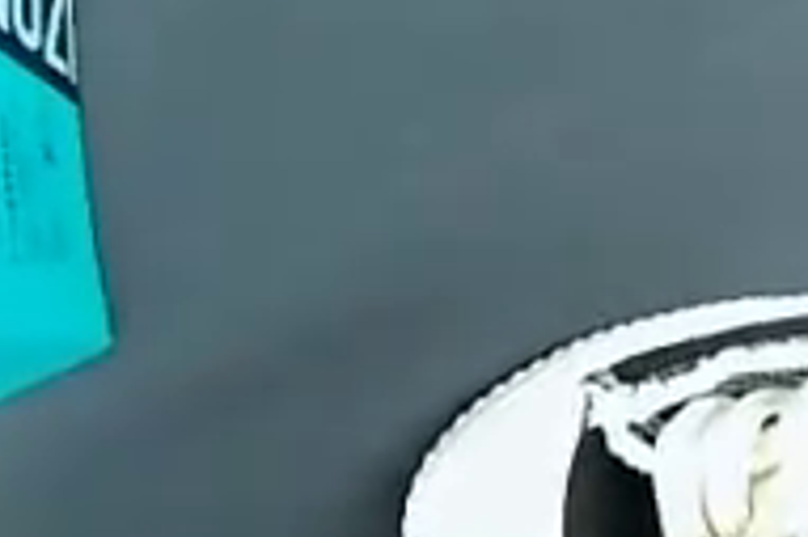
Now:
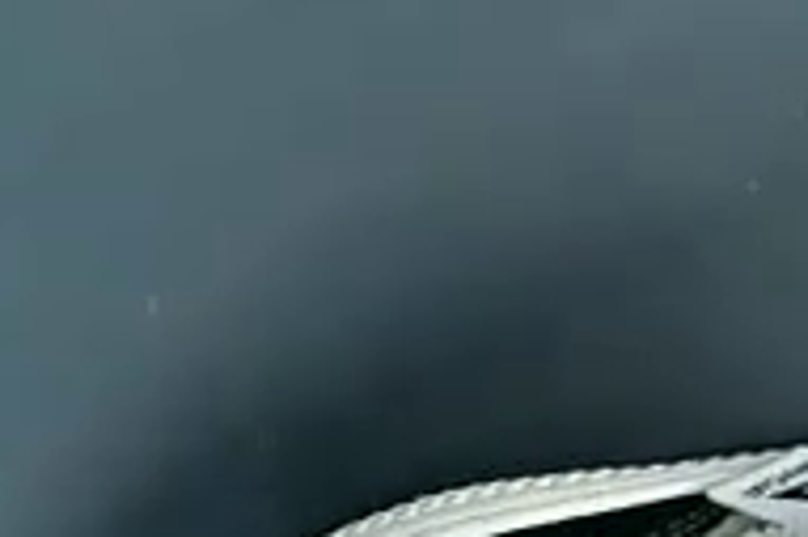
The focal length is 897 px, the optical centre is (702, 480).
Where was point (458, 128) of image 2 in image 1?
[701, 51]
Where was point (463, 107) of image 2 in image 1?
[704, 37]
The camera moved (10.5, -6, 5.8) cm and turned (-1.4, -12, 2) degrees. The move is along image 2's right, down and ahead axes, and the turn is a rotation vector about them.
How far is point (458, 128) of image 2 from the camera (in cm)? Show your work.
Match in image 1: (701, 51)
Lens distortion: too large to triangulate
Depth ≈ 19.2 cm
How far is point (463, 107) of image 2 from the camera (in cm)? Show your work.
Match in image 1: (704, 37)
Lens distortion: too large to triangulate
Depth ≈ 19.2 cm
